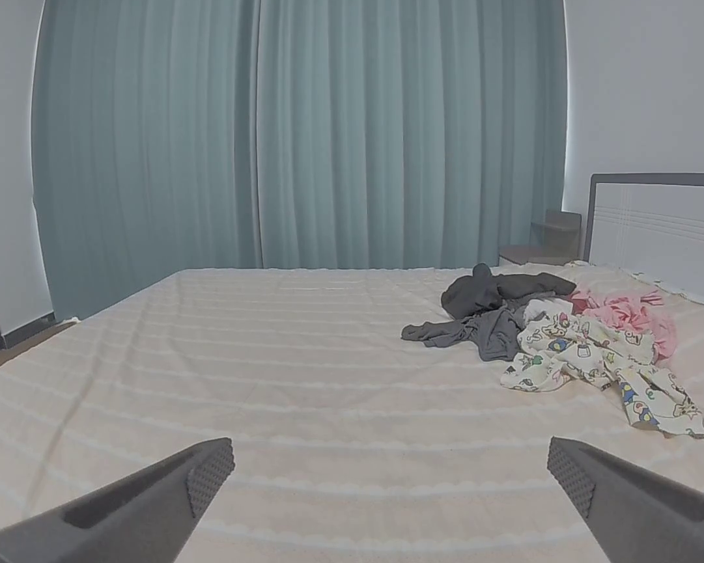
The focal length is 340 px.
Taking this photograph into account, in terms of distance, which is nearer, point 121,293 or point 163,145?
point 163,145

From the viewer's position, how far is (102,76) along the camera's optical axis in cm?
159.7

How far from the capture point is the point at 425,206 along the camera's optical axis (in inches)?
67.63

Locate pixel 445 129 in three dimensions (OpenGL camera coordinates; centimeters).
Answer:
(47.0, 78.3, -159.3)

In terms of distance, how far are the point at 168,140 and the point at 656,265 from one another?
7.781 ft

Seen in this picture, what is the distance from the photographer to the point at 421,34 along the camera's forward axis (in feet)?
4.83

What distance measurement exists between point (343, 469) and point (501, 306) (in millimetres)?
567

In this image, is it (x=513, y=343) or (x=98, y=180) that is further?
(x=98, y=180)

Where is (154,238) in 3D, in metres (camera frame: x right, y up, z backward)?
(-1.177, 0.248, -1.855)

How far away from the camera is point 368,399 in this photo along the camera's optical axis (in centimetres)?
56.2

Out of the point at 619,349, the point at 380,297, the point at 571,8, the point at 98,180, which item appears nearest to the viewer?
the point at 619,349

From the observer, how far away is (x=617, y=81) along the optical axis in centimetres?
106.9

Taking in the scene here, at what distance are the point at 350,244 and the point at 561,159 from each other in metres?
1.27

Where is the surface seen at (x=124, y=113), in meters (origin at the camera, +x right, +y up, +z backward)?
(-1.356, 0.964, -1.657)

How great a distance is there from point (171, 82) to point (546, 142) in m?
2.12

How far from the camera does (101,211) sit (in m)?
1.83

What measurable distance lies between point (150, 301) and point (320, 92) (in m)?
1.25

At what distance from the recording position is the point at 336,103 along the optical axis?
5.223 ft

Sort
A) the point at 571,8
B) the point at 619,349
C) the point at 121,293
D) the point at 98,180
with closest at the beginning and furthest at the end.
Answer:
the point at 619,349, the point at 571,8, the point at 98,180, the point at 121,293

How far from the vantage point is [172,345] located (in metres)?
0.78

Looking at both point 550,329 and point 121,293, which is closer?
point 550,329

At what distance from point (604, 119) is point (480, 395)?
1.50m

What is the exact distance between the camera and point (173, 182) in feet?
5.73
